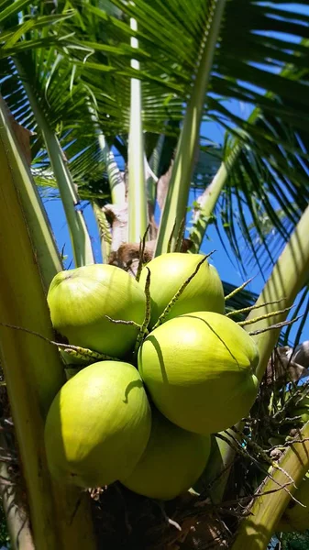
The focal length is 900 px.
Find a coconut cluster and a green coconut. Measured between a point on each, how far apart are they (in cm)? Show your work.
Coconut cluster: at (149, 379), depth ≈ 157.7 cm
Green coconut: at (98, 425), depth ≈ 145.5 cm
Offset across the image ≈ 10.2 cm
Depth offset = 157.7 - 145.5 = 12.2 cm
Straight-line distance = √(offset across the image² + depth offset²) = √(10.2² + 12.2²) = 15.9 cm
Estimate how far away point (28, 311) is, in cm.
158.6
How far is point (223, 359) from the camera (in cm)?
151.4
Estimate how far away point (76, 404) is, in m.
1.478
